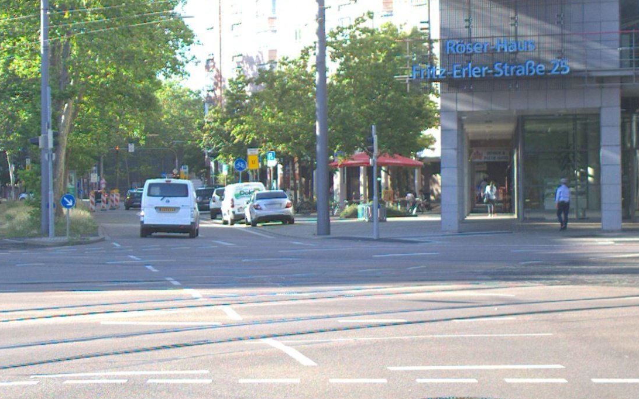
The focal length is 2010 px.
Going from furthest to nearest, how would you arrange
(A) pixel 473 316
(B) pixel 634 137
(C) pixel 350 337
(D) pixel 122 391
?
(B) pixel 634 137 → (A) pixel 473 316 → (C) pixel 350 337 → (D) pixel 122 391

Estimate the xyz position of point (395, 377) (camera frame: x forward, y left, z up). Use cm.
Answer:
(1657, -63, -145)

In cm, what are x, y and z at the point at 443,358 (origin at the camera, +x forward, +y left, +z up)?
(1815, -112, -143)

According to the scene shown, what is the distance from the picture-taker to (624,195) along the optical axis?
63.2 metres

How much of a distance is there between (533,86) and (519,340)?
4357 cm

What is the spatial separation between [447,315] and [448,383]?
854 centimetres

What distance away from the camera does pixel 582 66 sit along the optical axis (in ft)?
204

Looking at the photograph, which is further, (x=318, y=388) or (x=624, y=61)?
(x=624, y=61)

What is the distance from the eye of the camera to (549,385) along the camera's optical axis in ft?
52.2

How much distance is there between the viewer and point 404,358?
18.2 m

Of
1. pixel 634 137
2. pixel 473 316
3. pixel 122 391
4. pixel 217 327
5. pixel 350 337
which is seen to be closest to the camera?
pixel 122 391

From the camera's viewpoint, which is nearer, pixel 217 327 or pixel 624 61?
pixel 217 327

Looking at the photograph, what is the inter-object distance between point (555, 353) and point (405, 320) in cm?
522

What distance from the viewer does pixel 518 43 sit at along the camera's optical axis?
206ft

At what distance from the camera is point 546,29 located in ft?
210

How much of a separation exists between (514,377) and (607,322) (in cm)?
615

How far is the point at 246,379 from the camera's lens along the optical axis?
53.7 feet

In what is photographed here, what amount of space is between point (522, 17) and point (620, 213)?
699 centimetres

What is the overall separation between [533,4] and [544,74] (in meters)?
2.36

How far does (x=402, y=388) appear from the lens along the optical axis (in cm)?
1561

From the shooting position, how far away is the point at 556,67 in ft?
205

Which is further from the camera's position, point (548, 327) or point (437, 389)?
point (548, 327)

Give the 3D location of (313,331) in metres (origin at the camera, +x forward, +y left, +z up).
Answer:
(21.84, 0.07, -1.43)
